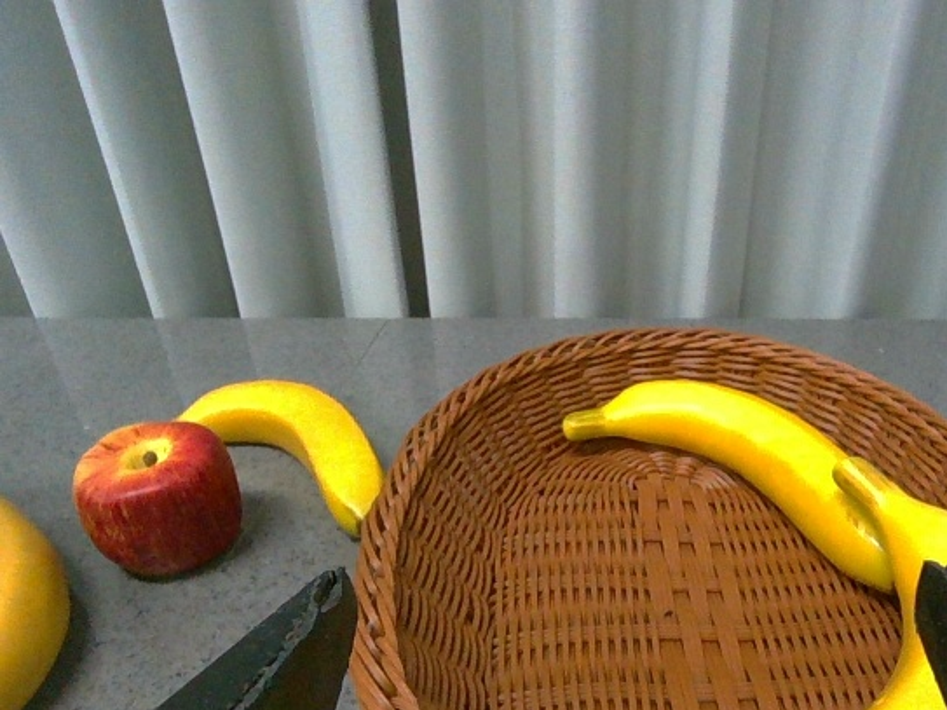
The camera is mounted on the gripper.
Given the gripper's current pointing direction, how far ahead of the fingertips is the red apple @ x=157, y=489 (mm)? About 175 mm.
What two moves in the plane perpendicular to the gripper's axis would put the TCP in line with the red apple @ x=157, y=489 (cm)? The sideways and vertical offset from the gripper's axis to the red apple @ x=157, y=489 is 18.7 cm left and 10.8 cm down.
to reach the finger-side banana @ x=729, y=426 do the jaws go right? yes
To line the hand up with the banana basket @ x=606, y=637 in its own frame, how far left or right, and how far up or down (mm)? The gripper should go 11 mm right and 148 mm down.
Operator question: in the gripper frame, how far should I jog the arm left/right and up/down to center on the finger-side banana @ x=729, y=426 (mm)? Go 81 mm right and 114 mm down.
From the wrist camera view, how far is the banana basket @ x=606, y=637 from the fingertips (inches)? Distance is 7.7 in.
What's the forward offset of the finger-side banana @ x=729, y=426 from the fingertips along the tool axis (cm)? The finger-side banana @ x=729, y=426 is 24.2 cm ahead.
